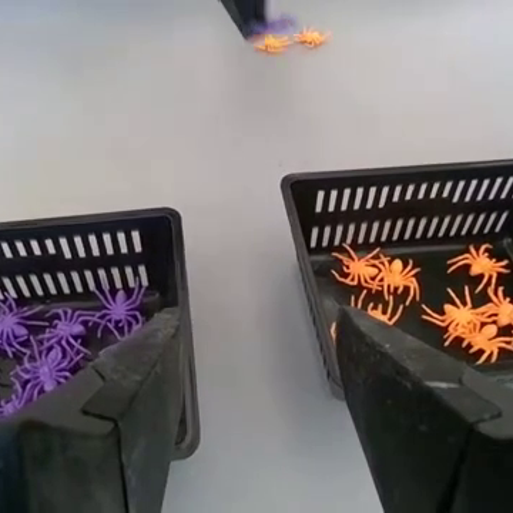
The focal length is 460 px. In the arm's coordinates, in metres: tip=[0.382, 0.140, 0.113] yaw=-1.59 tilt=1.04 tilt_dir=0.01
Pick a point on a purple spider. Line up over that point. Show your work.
Purple spider: pixel (120, 315)
Where the gripper would land: (256, 472)
Gap right in the picture ≈ -0.067 m
Gap up in the picture ≈ 0.073 m
Picture right, in the arm's axes = (cos(yaw), sin(yaw)) = (cos(-1.59), sin(-1.59)) = (-0.019, -1.000)
Picture up, in the arm's axes = (-sin(yaw), cos(yaw)) = (1.000, -0.019)
Move = gap right × picture right + gap up × picture up = -0.067 × (-0.019, -1.000) + 0.073 × (1.000, -0.019) = (0.074, 0.066) m
Goal = tip + move = (0.382, 0.140) + (0.074, 0.066) = (0.456, 0.206) m
Distance to move = √(0.074² + 0.066²) = 0.099 m
Already lined up (within 0.02 m)? 0.099 ≥ 0.02, so no
